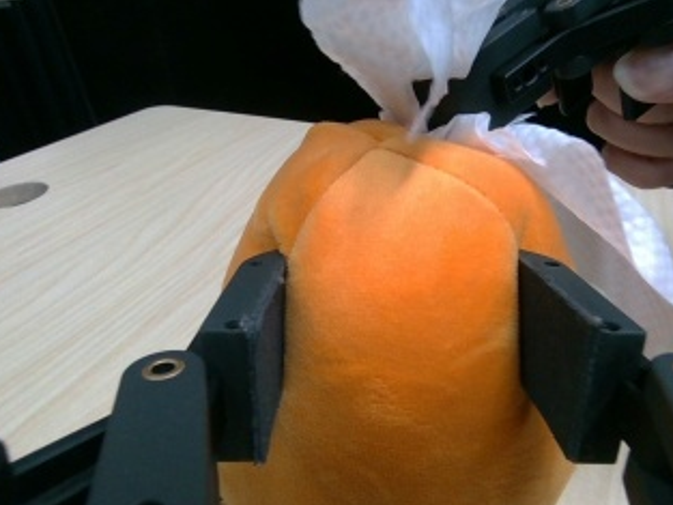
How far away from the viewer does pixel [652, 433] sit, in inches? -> 2.5 inches.
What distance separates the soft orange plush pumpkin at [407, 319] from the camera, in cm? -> 8.3 centimetres.
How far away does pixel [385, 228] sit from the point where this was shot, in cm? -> 8.8 centimetres.
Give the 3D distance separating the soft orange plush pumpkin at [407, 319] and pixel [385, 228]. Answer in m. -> 0.017 metres.
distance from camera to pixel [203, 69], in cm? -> 140.5 centimetres.
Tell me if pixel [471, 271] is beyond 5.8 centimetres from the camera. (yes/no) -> Yes.
